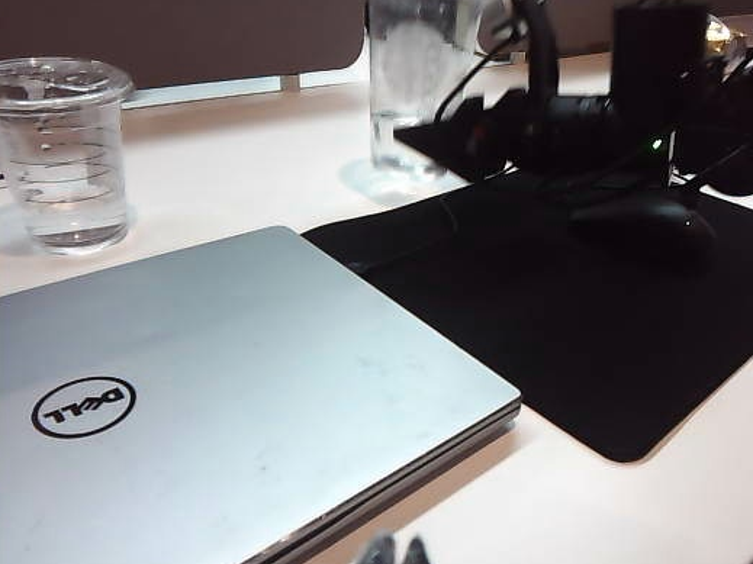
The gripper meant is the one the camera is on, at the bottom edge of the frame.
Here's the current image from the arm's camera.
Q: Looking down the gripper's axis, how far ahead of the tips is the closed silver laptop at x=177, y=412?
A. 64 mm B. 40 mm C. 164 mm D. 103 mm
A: C
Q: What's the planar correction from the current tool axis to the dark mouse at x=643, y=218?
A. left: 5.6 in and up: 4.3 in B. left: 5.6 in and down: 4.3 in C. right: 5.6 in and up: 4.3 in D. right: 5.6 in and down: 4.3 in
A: D
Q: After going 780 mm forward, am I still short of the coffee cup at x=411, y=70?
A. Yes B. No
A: B
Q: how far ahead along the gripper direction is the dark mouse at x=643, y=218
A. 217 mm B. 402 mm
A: B
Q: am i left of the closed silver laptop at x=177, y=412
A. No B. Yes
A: A
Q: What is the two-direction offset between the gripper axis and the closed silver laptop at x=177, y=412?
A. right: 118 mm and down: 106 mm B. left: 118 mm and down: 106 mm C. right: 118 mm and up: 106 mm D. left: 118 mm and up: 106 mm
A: B
